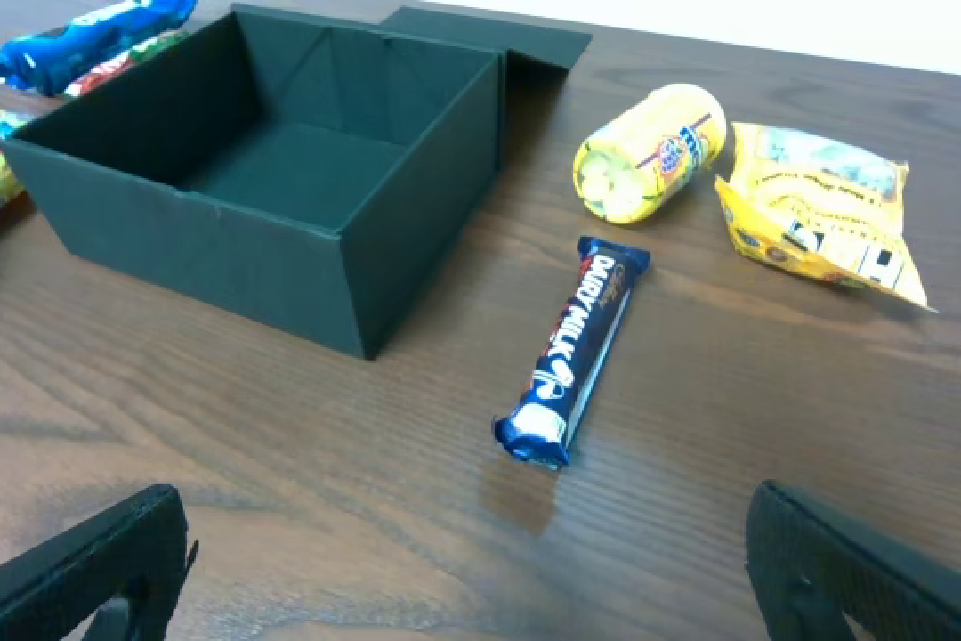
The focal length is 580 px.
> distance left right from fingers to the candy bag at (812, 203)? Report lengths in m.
0.183 right
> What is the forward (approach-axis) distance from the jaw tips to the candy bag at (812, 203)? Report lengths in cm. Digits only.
22.5
